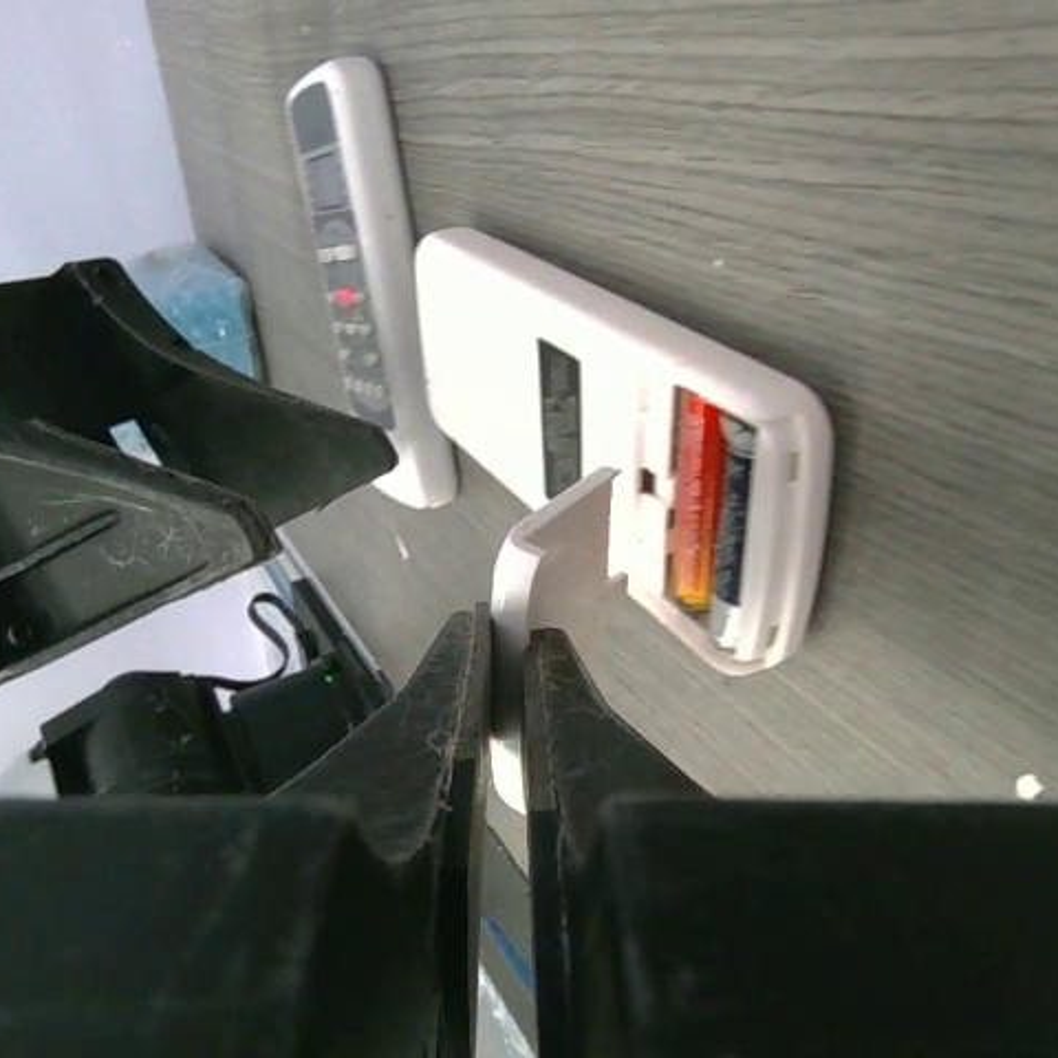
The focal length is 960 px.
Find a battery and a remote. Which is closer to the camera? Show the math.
Battery: at (739, 435), depth ≈ 15.0 cm
Remote: at (344, 137), depth ≈ 26.4 cm
Compare the depths: 15.0 < 26.4
Closer: battery
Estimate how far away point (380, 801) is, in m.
0.079
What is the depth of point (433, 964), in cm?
5.4
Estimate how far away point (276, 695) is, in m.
0.488
